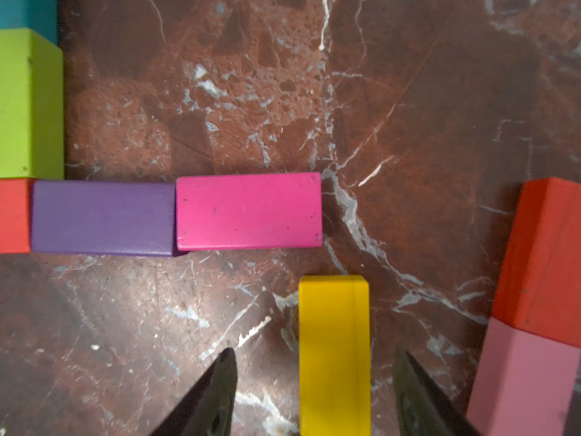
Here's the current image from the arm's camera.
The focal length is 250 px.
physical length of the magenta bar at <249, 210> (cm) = 6.0
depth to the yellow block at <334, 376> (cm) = 10.2
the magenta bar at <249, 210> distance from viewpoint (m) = 0.103
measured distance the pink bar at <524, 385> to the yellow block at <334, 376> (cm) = 7.6
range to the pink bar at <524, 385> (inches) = 3.9
